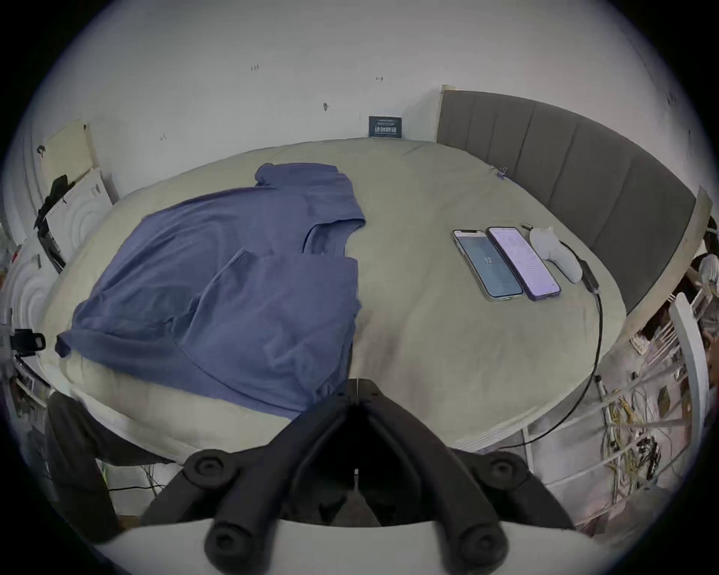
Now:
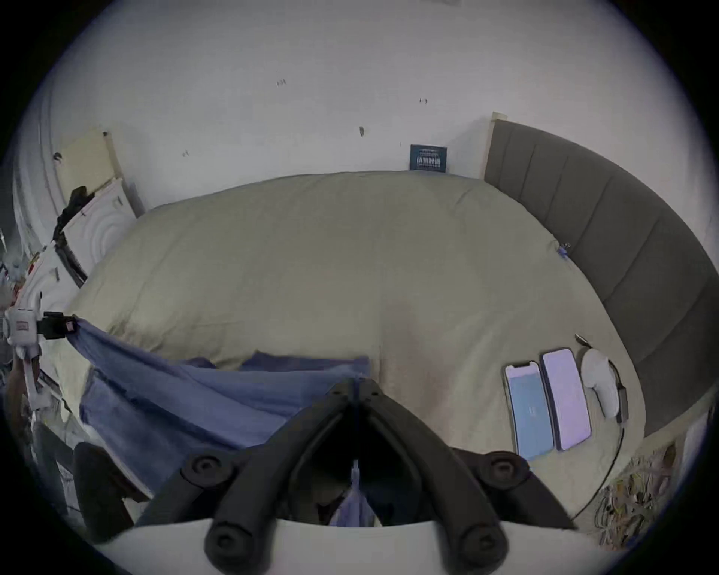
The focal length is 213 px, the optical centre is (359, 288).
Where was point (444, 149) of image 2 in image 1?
[399, 119]
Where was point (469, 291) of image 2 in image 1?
[415, 192]
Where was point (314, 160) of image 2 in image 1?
[282, 133]
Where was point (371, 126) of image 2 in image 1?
[333, 101]
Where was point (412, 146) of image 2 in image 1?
[371, 117]
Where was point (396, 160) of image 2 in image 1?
[356, 129]
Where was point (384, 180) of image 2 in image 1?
[344, 144]
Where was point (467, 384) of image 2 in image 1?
[420, 239]
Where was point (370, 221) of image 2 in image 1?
[332, 163]
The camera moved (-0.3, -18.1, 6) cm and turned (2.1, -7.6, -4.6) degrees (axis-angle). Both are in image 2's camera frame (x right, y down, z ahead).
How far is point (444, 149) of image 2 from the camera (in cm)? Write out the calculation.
In image 1: (399, 119)
Lens distortion: too large to triangulate
Depth by eye ≈ 81.2 cm
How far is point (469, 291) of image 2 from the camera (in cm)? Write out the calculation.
In image 1: (415, 192)
Lens distortion: too large to triangulate
Depth by eye ≈ 33.9 cm
